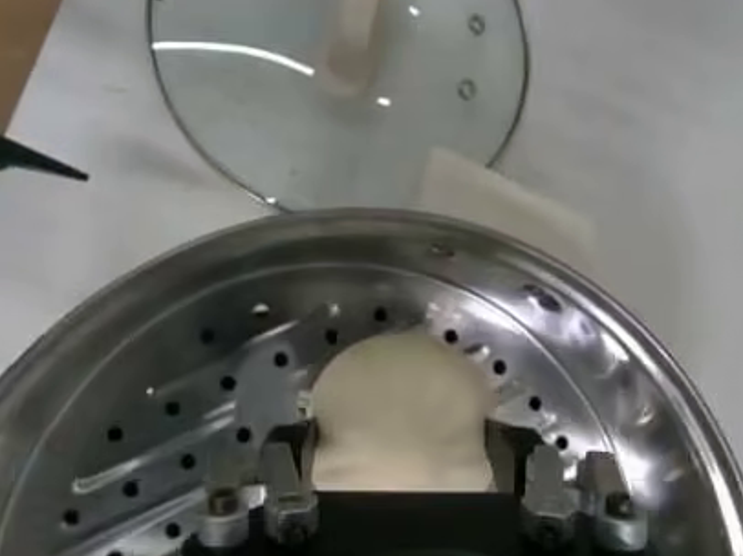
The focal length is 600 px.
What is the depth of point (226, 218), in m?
0.41
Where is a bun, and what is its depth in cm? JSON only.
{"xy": [399, 412], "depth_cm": 22.5}
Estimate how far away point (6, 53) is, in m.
1.08
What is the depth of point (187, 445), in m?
0.27
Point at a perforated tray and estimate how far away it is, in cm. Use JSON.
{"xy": [174, 458], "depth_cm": 26.4}
